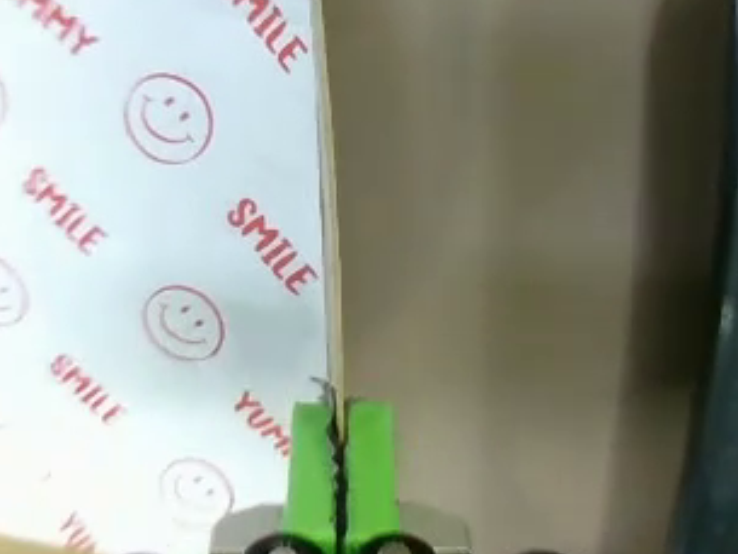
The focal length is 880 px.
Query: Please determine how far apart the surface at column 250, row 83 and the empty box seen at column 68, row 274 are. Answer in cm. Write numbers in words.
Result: six centimetres
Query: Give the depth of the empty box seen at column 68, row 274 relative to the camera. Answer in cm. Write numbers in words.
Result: eighteen centimetres
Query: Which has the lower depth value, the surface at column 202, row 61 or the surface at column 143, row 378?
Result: the surface at column 202, row 61
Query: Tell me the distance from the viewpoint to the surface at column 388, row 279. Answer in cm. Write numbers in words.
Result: eighteen centimetres
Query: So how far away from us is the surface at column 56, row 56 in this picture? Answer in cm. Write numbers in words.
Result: sixteen centimetres
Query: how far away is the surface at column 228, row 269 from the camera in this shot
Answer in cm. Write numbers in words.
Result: eighteen centimetres
